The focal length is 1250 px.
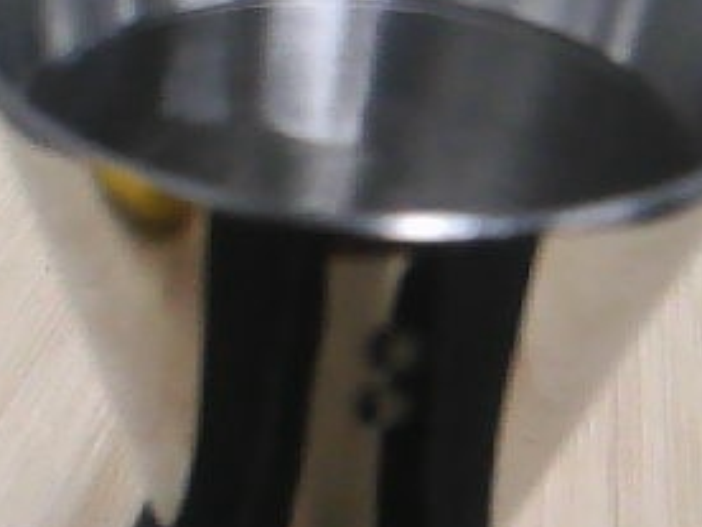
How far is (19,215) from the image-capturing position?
0.821 feet

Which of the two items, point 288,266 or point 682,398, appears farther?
point 682,398

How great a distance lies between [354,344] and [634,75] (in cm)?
4.9

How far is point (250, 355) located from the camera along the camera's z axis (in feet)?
0.23

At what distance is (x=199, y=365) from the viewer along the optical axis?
0.236ft

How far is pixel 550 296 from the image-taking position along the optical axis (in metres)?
0.07

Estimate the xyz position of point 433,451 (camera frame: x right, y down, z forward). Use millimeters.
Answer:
(5, 11, 75)

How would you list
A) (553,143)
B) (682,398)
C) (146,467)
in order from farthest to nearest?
(682,398) > (553,143) > (146,467)

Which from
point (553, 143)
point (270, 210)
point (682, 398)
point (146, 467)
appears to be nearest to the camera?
point (270, 210)

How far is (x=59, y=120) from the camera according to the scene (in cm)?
9.5

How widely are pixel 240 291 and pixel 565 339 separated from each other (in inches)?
0.79

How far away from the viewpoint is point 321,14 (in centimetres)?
11.2

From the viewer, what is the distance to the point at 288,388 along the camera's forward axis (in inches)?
2.77

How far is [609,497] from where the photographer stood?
204mm

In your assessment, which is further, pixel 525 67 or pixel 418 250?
pixel 525 67

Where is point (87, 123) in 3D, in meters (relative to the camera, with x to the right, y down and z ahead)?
(-0.021, -0.011, 0.099)

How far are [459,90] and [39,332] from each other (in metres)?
0.13

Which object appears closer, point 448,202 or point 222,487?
point 222,487

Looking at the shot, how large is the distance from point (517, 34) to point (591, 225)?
0.05m

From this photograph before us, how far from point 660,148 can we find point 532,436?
0.105ft

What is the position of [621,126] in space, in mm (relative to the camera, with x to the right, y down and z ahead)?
(23, -11, 105)

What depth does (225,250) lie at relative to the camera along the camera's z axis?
0.213ft

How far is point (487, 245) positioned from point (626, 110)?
0.05 meters
